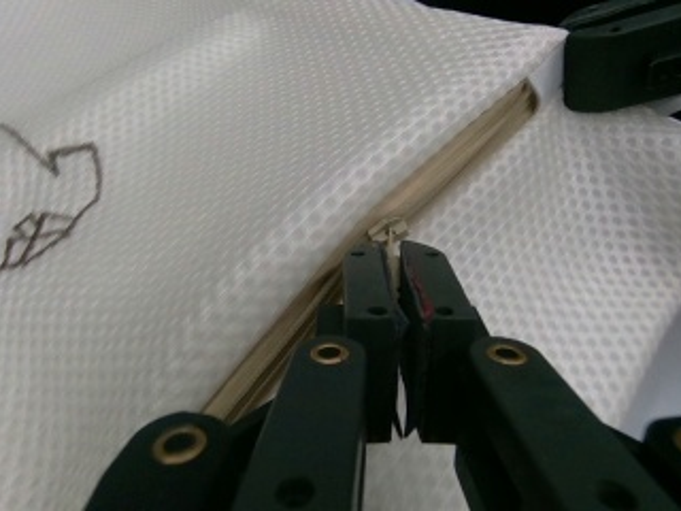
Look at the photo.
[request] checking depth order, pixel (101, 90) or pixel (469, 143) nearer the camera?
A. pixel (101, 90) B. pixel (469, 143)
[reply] B
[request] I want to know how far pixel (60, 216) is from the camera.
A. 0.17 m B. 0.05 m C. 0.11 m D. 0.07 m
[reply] A
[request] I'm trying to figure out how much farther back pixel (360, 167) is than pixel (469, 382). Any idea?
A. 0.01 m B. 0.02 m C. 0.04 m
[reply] C
